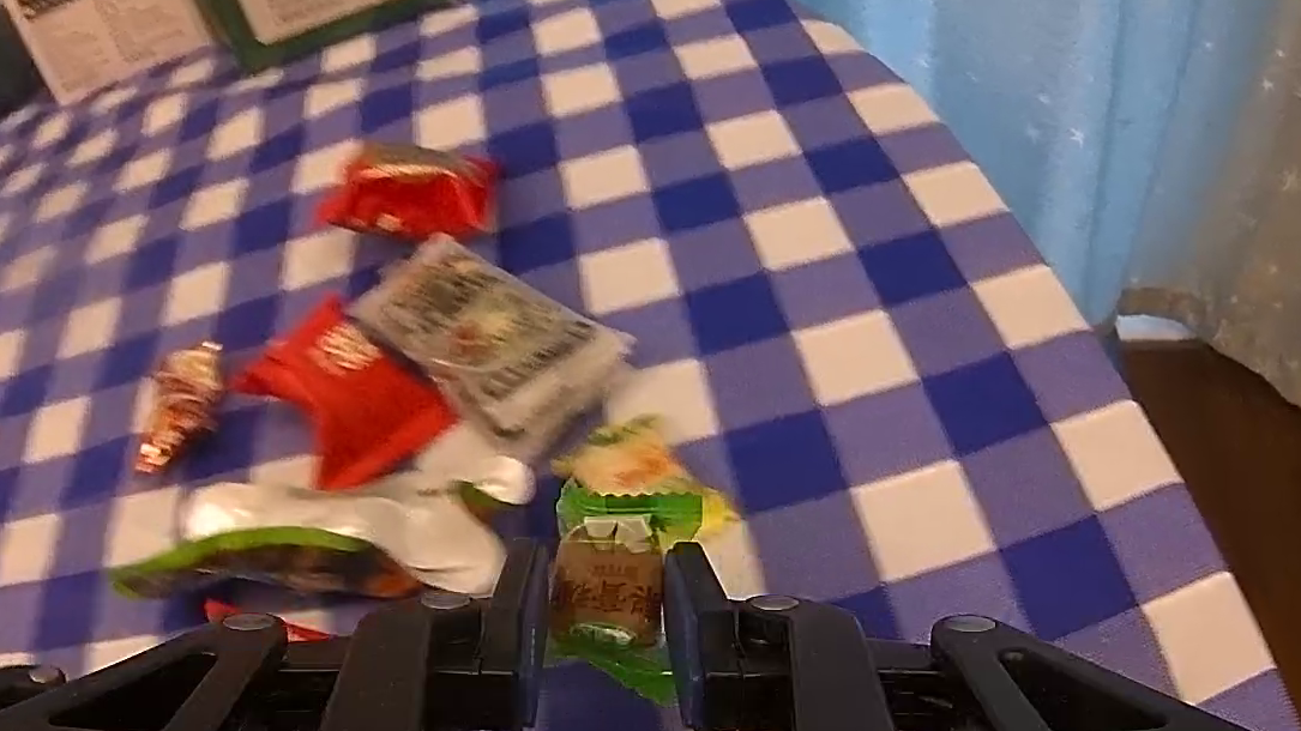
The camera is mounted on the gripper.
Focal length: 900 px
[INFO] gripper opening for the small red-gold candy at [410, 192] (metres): 0.033
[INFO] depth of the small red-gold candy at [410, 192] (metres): 0.308
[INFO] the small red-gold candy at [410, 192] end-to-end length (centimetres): 5.4
